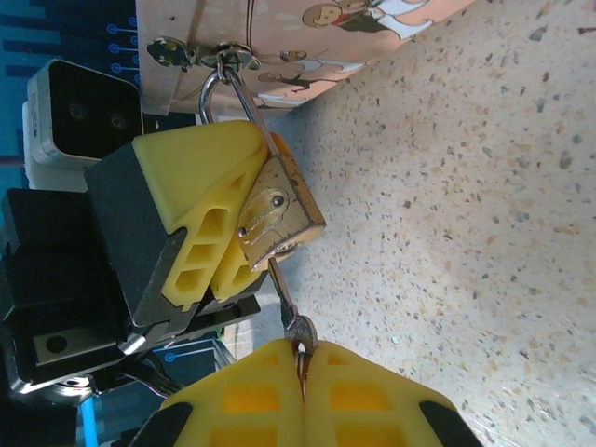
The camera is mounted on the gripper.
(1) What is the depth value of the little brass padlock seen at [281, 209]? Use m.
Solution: 0.107
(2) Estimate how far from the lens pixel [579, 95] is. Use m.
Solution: 0.087
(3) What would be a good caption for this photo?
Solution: Two robot grippers with yellow fingers work together to put a key in a lock.
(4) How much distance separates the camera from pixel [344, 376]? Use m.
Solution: 0.073
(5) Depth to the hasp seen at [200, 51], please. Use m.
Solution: 0.127
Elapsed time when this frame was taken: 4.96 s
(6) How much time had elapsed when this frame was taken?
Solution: 4.96 seconds had elapsed when this frame was taken.
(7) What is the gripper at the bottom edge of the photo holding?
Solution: a key
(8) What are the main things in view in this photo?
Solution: padlock, key, yellow gripper fingers, another robot gripper, camera, decorated box, speckled surface
